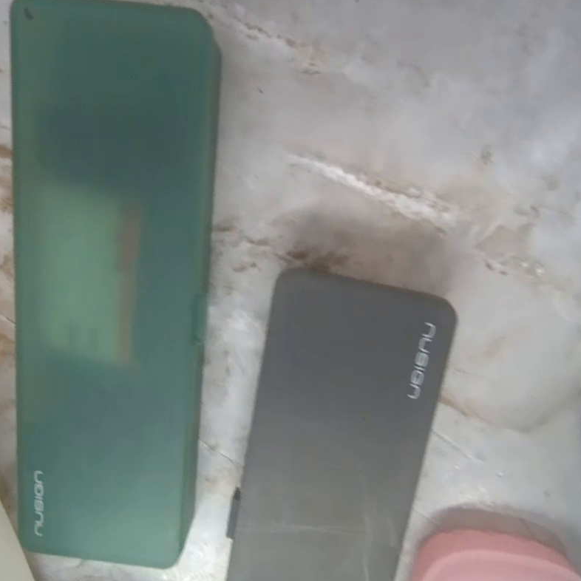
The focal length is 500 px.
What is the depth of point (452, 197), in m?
0.195
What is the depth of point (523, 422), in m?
0.212
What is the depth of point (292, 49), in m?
0.188
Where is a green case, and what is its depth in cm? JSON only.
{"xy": [116, 70], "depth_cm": 17.2}
